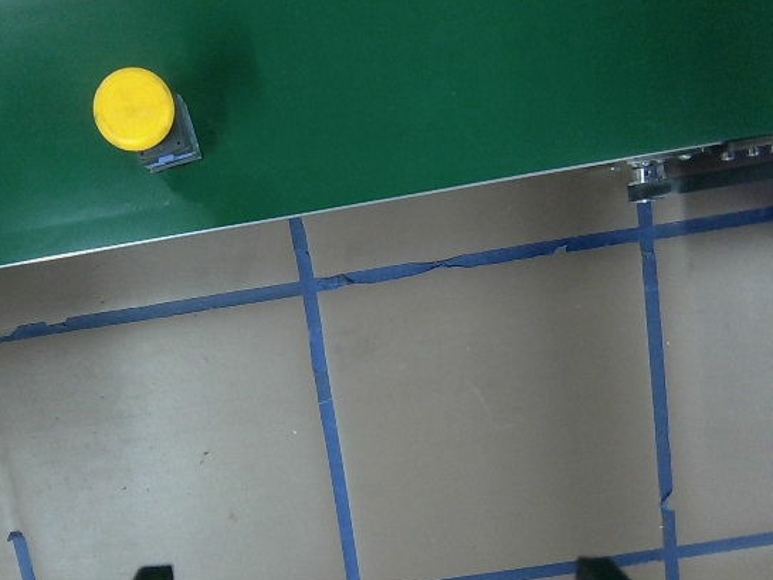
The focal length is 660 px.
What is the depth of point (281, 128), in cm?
38.4
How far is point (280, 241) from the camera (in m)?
0.463
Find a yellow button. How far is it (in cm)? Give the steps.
Location: (135, 102)
Edges: (134, 68), (134, 151)
Span in the image = 151 - 68 = 83 px
True span ≈ 4.1 cm
Depth = focal length × true span / span in the image = 660 × 4.1 / 83 = 32.6 cm
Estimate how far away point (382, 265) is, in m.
0.465
